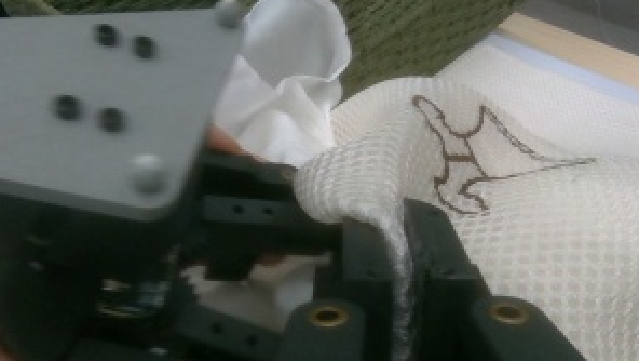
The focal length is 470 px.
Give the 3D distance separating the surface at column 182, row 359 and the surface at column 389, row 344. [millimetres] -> Approx. 60 millimetres
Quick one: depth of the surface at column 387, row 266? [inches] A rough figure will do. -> Approx. 4 inches
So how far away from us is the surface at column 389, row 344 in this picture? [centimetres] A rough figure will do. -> Approx. 10 centimetres
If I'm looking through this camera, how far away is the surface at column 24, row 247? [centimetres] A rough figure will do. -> Approx. 9 centimetres
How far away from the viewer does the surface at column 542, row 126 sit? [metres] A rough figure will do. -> Approx. 0.36 metres
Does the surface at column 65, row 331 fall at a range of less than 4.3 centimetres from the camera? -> No
